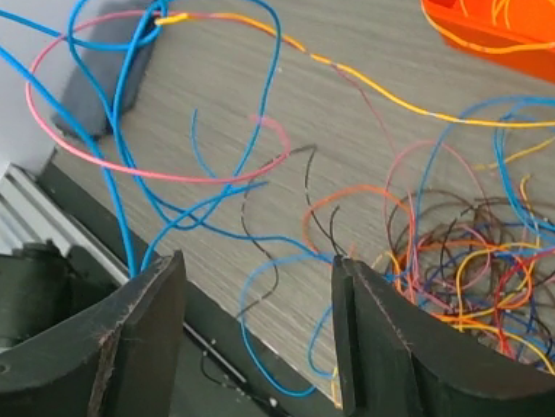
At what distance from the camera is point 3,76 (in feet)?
2.317

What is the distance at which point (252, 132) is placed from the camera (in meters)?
0.545

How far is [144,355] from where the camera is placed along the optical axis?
0.104 m

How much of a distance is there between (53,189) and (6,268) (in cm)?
26.8

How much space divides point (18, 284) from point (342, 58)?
336 millimetres

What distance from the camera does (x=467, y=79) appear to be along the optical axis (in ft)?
1.440

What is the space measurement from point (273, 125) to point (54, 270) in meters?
0.233

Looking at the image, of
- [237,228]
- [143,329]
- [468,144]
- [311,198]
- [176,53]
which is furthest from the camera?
[176,53]

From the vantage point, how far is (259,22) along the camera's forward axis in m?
0.580

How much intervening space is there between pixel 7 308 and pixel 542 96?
0.436 metres

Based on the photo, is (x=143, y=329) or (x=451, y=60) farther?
(x=451, y=60)

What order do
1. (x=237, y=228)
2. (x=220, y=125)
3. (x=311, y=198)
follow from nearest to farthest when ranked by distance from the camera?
(x=311, y=198) → (x=237, y=228) → (x=220, y=125)

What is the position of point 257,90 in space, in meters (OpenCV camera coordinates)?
(-0.019, -0.115, 0.556)

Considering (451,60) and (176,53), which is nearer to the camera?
(451,60)

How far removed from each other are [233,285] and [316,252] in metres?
0.086

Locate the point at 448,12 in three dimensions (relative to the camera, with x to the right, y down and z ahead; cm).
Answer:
(12.0, -13.8, 40.0)

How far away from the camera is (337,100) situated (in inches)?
19.69

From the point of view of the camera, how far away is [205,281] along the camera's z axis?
52.4 centimetres

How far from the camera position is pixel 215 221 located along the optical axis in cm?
53.7

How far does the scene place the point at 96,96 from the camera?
2.192ft

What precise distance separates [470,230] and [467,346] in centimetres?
32.2

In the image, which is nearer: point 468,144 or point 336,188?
point 468,144

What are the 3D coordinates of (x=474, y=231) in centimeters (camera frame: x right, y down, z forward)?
(13.4, 1.6, 39.0)
